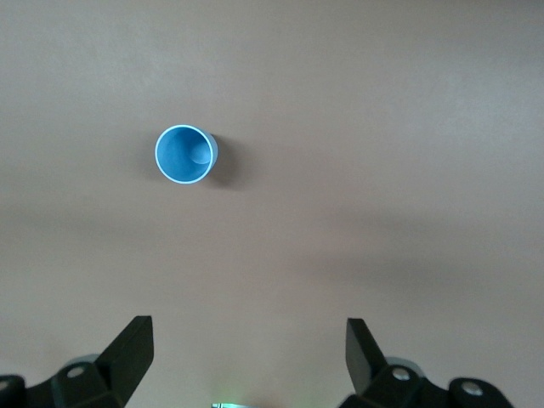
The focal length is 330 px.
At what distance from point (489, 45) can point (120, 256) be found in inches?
27.29

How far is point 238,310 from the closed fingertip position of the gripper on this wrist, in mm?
456

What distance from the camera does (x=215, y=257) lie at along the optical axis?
1.889 ft

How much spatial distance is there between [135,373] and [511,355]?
2.380 ft

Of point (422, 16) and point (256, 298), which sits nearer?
point (422, 16)

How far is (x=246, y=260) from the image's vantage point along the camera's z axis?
22.69 inches

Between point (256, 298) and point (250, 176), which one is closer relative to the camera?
point (250, 176)

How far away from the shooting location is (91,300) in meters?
0.596

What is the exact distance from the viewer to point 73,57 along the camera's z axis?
20.05 inches

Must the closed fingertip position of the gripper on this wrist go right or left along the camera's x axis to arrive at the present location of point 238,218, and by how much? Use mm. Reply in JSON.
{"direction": "left", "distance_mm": 50}

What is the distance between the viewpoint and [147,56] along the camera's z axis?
508 mm

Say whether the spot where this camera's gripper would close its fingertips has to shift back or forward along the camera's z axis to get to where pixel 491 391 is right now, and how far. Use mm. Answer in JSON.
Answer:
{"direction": "back", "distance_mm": 70}

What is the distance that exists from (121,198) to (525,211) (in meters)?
0.688

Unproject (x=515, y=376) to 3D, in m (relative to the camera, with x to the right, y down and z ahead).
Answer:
(0.460, 0.327, 0.622)

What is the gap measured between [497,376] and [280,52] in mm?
709

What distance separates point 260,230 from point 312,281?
131mm

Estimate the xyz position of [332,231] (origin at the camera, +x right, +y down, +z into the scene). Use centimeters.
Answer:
(10.0, 4.5, 56.4)

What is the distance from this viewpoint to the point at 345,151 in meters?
0.536

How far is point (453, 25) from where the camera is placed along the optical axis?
1.623ft

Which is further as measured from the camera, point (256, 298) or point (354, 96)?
point (256, 298)

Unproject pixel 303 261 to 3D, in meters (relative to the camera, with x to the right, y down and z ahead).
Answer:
(0.050, 0.098, 0.576)

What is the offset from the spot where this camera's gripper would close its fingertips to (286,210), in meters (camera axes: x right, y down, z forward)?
(0.031, -0.051, 0.394)

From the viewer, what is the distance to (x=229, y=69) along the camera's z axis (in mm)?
511

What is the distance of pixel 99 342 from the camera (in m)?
0.614

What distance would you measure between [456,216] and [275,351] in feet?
1.321
